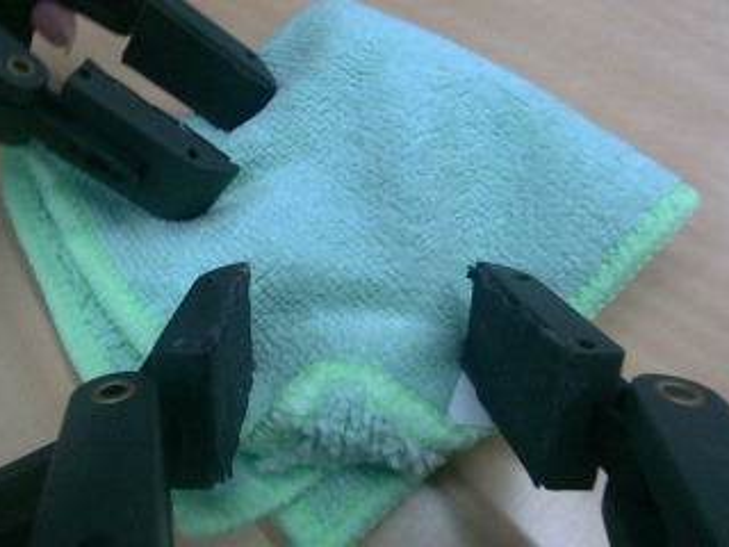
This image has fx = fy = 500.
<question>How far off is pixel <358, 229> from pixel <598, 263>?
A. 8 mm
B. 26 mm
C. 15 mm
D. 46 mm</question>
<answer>D</answer>
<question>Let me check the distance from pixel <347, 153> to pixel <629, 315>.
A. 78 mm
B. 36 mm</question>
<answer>A</answer>
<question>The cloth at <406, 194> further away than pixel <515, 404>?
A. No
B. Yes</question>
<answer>B</answer>
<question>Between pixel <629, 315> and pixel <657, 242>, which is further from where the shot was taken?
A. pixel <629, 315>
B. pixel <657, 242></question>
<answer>A</answer>
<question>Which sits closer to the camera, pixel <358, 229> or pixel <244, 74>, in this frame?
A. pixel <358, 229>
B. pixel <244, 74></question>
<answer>A</answer>
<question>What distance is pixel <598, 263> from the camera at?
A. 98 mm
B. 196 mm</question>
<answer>A</answer>
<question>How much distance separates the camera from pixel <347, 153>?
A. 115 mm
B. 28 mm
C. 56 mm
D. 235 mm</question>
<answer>A</answer>
